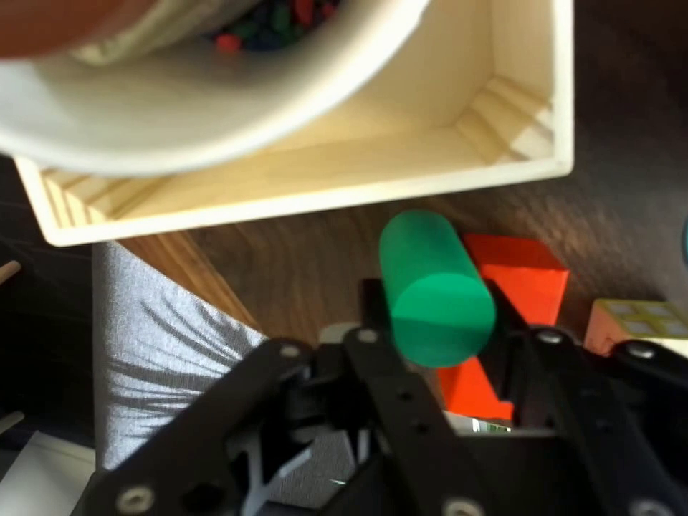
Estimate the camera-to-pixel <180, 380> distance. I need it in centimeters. 99.1 centimeters
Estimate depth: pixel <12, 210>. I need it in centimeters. 132.4 centimeters
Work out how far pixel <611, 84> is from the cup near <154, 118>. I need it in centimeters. 15.2 centimeters
